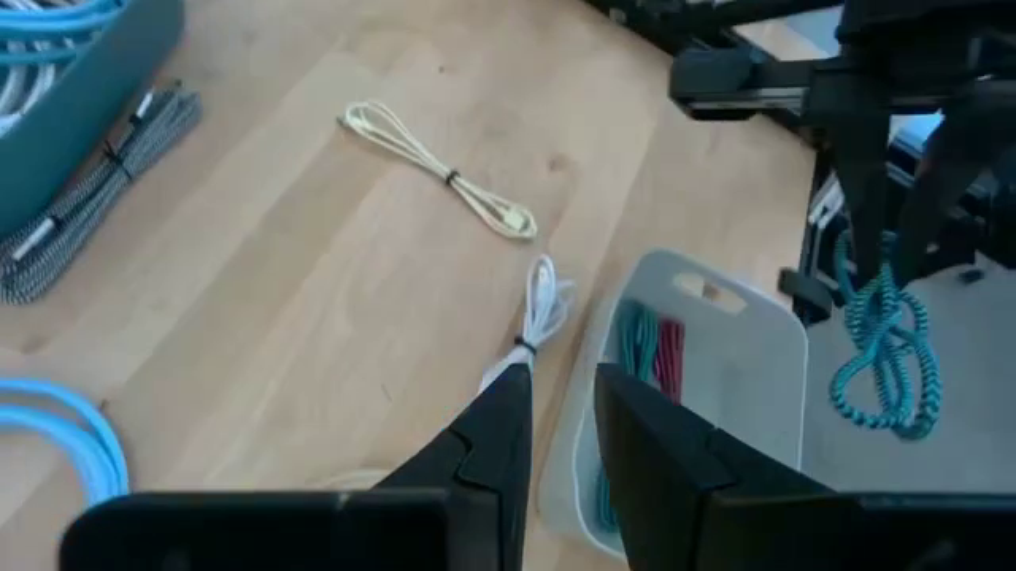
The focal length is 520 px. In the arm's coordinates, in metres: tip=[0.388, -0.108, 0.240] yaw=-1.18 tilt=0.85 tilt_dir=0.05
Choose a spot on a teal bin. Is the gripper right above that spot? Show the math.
Teal bin: at (48, 145)
Where the gripper would land: (388, 477)
Offset right in the picture ≈ -0.208 m
Offset up in the picture ≈ 0.161 m
Picture right, in the arm's axes = (cos(yaw), sin(yaw)) = (cos(-1.18), sin(-1.18)) = (0.381, -0.925)
Picture up, in the arm's axes = (-sin(yaw), cos(yaw)) = (0.925, 0.381)
Move = offset right * picture right + offset up * picture up = -0.208 * (0.381, -0.925) + 0.161 * (0.925, 0.381) = (0.070, 0.254) m
Target = tip + move = (0.388, -0.108) + (0.070, 0.254) = (0.458, 0.146) m
Distance to move = sqrt(0.070^2 + 0.254^2) = 0.263 m
Lined up (within 0.02 m)? 0.263 >= 0.02, so no
